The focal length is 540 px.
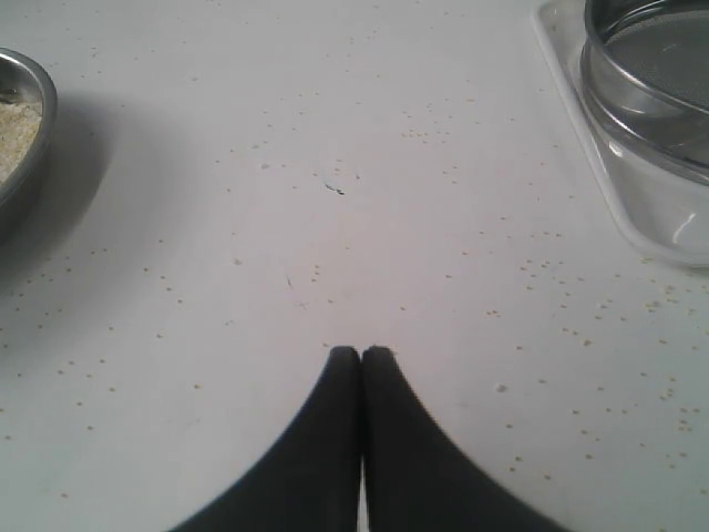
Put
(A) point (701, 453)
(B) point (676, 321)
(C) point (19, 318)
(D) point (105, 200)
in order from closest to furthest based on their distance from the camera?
(A) point (701, 453), (B) point (676, 321), (C) point (19, 318), (D) point (105, 200)

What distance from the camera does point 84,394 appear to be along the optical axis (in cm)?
24.7

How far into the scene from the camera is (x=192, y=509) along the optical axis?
0.699ft

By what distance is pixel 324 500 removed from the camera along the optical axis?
65mm

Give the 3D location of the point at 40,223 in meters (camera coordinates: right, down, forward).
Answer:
(-0.181, -0.010, 0.319)

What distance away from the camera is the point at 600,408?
8.99 inches

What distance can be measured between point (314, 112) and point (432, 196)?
0.366 feet

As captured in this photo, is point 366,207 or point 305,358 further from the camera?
point 366,207

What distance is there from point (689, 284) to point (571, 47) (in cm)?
21.0

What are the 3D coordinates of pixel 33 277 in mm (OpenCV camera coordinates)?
(-170, 19, 293)

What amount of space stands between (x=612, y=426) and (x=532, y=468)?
3.9cm

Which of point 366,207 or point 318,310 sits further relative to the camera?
point 366,207

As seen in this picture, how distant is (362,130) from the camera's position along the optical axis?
35.7cm

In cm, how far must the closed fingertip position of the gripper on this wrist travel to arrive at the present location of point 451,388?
12.9

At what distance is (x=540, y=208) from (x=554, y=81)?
4.85 inches

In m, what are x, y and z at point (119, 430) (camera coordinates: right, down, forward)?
(-0.100, 0.081, 0.235)

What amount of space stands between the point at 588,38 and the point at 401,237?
17.3cm

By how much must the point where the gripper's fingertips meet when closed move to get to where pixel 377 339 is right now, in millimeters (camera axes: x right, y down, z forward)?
(10, 14, 136)

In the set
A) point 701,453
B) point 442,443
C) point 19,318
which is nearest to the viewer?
point 442,443

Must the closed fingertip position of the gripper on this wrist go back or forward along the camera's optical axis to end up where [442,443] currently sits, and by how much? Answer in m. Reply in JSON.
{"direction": "back", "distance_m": 0.040}

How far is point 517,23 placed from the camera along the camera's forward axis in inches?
16.89

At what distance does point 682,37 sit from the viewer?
0.391 metres

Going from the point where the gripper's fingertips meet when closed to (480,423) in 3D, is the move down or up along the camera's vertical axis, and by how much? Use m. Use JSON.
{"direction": "down", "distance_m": 0.044}

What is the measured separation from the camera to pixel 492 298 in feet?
0.876

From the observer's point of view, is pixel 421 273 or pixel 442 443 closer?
pixel 442 443

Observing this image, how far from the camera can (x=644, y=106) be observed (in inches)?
12.02

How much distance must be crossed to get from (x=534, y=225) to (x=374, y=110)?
0.138 meters
